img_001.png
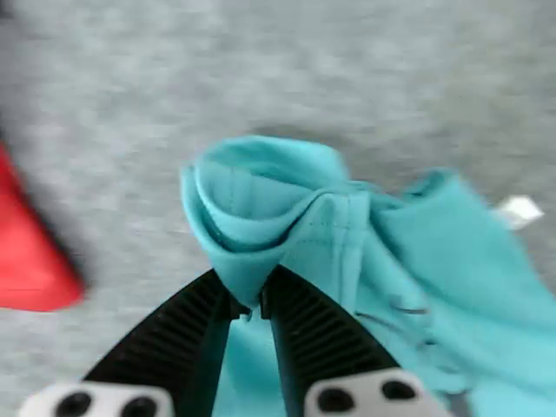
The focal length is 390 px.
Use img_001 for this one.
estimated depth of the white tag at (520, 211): 170 mm
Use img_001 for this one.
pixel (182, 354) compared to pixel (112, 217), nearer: pixel (182, 354)
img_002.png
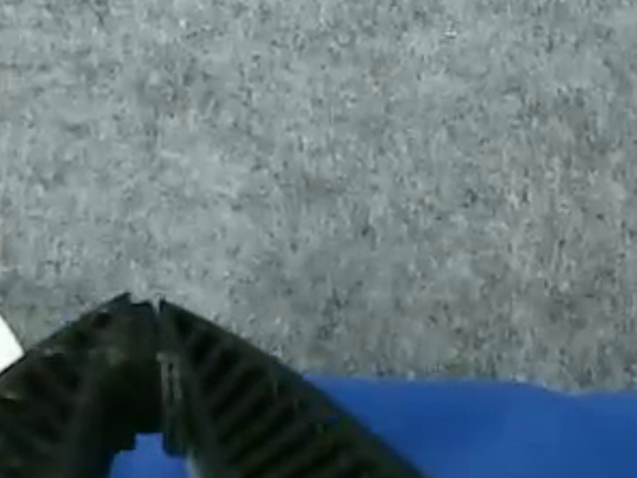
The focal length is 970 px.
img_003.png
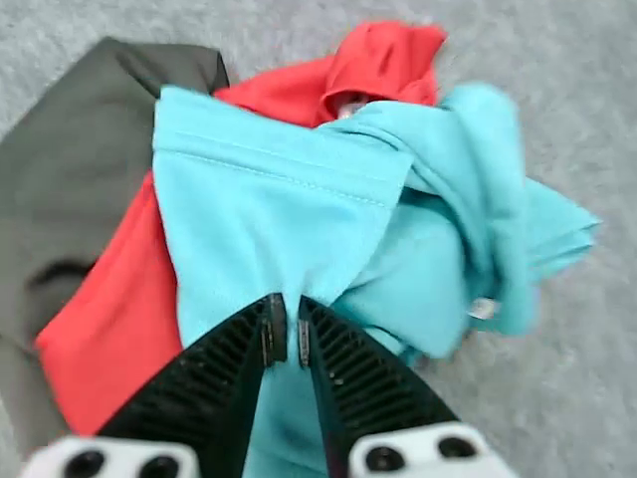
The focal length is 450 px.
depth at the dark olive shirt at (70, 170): 205 mm
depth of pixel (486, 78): 241 mm
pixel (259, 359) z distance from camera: 114 mm
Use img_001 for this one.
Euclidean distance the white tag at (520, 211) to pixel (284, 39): 123 mm
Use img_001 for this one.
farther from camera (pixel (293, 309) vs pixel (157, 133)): pixel (157, 133)
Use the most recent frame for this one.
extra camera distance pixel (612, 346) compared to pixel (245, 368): 147 mm
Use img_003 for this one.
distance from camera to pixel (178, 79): 223 mm
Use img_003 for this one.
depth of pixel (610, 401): 247 mm
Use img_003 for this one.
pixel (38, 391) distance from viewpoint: 210 mm
